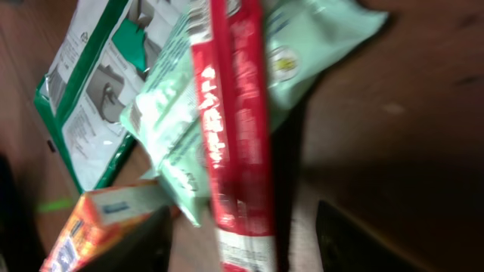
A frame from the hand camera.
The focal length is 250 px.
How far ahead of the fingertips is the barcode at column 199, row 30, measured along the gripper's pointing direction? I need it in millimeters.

Measured along the approach axis, the fingertips are short of the barcode at column 199, row 30 by 34 millimeters.

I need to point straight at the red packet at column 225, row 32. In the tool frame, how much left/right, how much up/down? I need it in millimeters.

The in-plane displacement from the gripper axis to the red packet at column 225, row 32 amounts to 5 millimeters left and 68 millimeters up.

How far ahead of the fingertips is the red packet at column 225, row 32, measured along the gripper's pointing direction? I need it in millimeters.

Measured along the approach axis, the fingertips are short of the red packet at column 225, row 32 by 29 millimeters.

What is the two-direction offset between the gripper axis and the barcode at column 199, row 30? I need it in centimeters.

The in-plane displacement from the gripper axis to the barcode at column 199, row 30 amounts to 1.6 centimeters left and 6.9 centimeters up.

